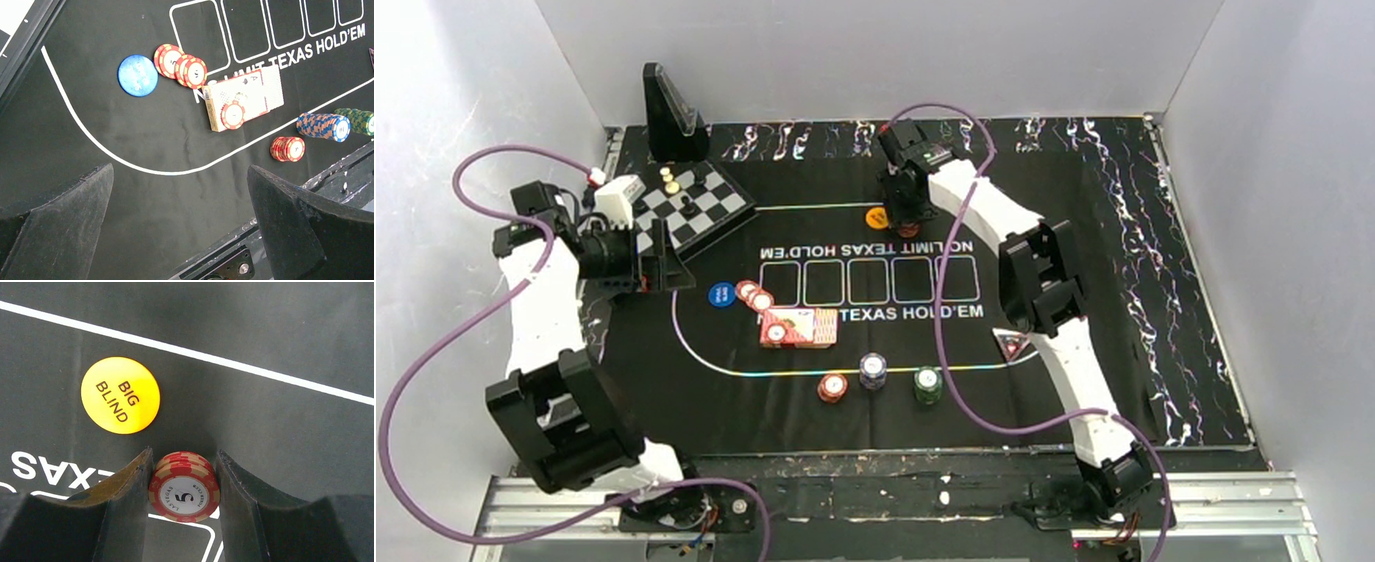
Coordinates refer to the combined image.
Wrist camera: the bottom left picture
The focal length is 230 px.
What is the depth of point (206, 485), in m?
0.122
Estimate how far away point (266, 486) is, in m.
0.087
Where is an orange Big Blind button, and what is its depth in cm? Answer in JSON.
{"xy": [120, 395], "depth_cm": 14.2}
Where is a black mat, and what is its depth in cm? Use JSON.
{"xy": [280, 434], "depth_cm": 15.4}
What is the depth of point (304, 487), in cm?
16.9
